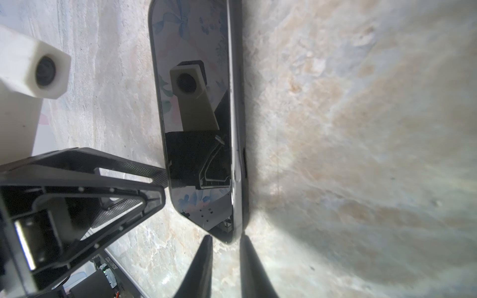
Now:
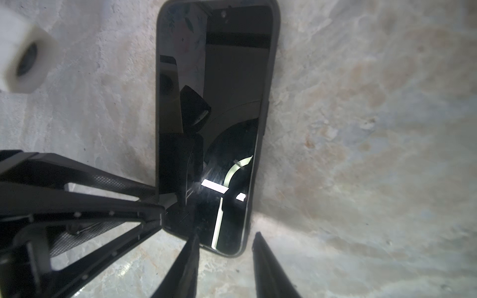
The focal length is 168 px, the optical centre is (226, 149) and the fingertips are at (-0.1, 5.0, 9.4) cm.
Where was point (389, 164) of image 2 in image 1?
[411, 83]
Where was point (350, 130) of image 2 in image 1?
[342, 54]
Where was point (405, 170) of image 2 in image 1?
[439, 85]
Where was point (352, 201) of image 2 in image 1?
[365, 148]
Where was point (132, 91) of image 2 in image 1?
[143, 87]
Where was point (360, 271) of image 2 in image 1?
[397, 248]
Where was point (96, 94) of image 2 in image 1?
[124, 98]
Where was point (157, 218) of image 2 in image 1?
[157, 197]
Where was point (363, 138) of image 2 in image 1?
[362, 58]
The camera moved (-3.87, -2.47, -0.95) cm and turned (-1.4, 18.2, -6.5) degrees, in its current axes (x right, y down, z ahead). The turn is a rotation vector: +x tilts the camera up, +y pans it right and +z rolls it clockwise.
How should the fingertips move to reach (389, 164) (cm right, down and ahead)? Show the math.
In image 1: (411, 83)
Lens distortion: small
Without the rotation = (411, 83) rotated by (1.4, -18.2, 6.5) degrees = (327, 108)
Disparity in x = 327 − 389 = -62 px
Pixels from centre = 327 − 226 = 101 px
Depth = (focal length × move right − pixels from centre × move ahead) ÷ disparity = (168 × (-3.87) − 101 × (-0.95)) ÷ (-62) = (-650.16 − (-95.95)) ÷ (-62) = -554.21 ÷ (-62) = 8.9 cm
Right of the camera = (x − centre x) × depth ÷ focal length = (389 − 226) × 8.9 ÷ 168 = 8.6 cm
Down from the camera = (y − centre y) × depth ÷ focal length = (164 − 149) × 8.9 ÷ 168 = 0.8 cm
Offset = (right, down, depth) − fingertips = (8.6, 0.8, 8.9) − (-0.1, 5.0, 9.4) = (8.7, -4.2, -0.5) cm
Would closing now pinch that exact spot? no
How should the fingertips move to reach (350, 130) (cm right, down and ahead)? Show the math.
In image 1: (342, 54)
Lens distortion: small
Without the rotation = (342, 54) rotated by (1.4, -18.2, 6.5) degrees = (285, 72)
Disparity in x = 285 − 350 = -65 px
Pixels from centre = 285 − 226 = 59 px
Depth = (focal length × move right − pixels from centre × move ahead) ÷ disparity = (168 × (-3.87) − 59 × (-0.95)) ÷ (-65) = (-650.16 − (-56.05)) ÷ (-65) = -594.11 ÷ (-65) = 9.1 cm
Right of the camera = (x − centre x) × depth ÷ focal length = (350 − 226) × 9.1 ÷ 168 = 6.7 cm
Down from the camera = (y − centre y) × depth ÷ focal length = (130 − 149) × 9.1 ÷ 168 = -1.0 cm
Offset = (right, down, depth) − fingertips = (6.7, -1.0, 9.1) − (-0.1, 5.0, 9.4) = (6.8, -6.0, -0.3) cm
Would closing now pinch that exact spot? no
